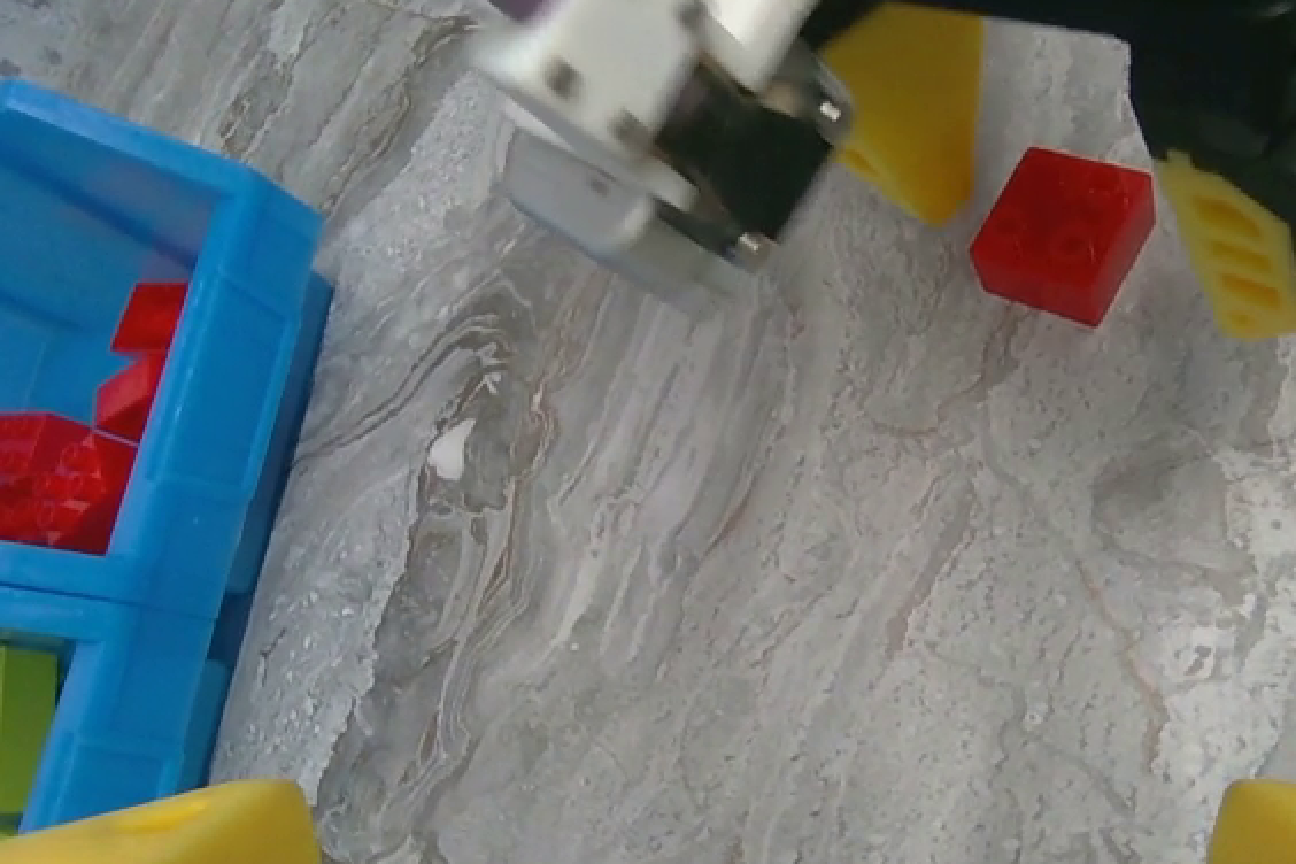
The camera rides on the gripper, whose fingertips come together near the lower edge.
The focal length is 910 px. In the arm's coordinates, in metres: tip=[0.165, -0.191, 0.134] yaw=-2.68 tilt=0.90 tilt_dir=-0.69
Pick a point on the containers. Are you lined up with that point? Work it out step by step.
Containers: pixel (217, 472)
Where the gripper would land if lowered straight down: (1016, 829)
Offset right in the picture ≈ -0.239 m
Offset up in the picture ≈ 0.111 m
Picture right, in the arm's axes = (cos(yaw), sin(yaw)) = (cos(-2.68), sin(-2.68)) = (-0.895, -0.445)
Picture up, in the arm's axes = (-sin(yaw), cos(yaw)) = (0.445, -0.895)
Move = offset right × picture right + offset up × picture up = -0.239 × (-0.895, -0.445) + 0.111 × (0.445, -0.895) = (0.263, 0.007) m
Goal = tip + move = (0.165, -0.191) + (0.263, 0.007) = (0.428, -0.184) m
Length of the move = √(0.263² + 0.007²) = 0.263 m
Lined up (within 0.02 m)? 0.263 ≥ 0.02, so no
